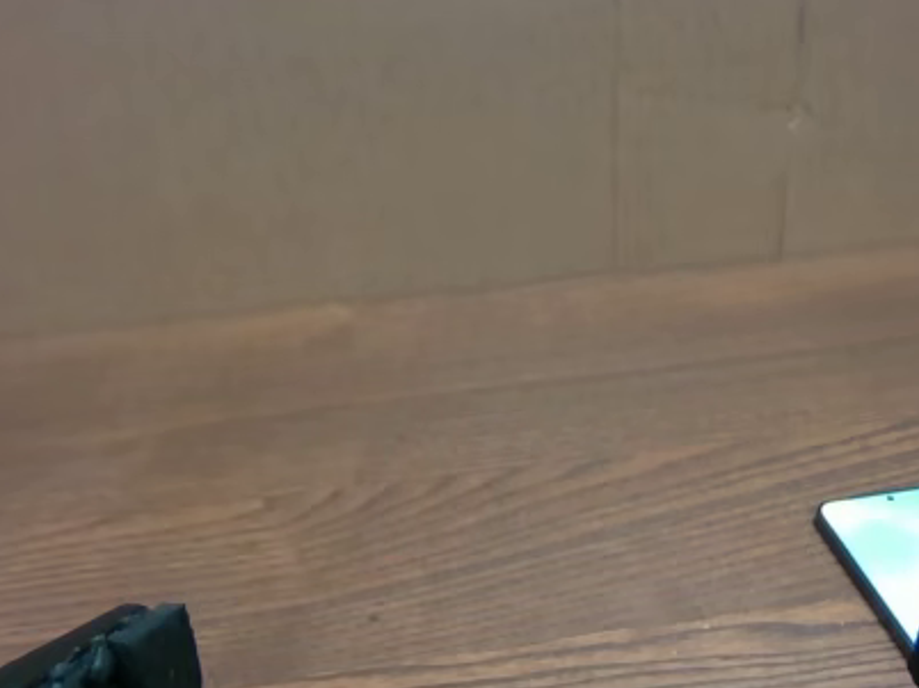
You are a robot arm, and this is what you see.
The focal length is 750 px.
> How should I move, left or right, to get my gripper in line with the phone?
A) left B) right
B
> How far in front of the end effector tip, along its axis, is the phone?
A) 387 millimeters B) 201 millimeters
B
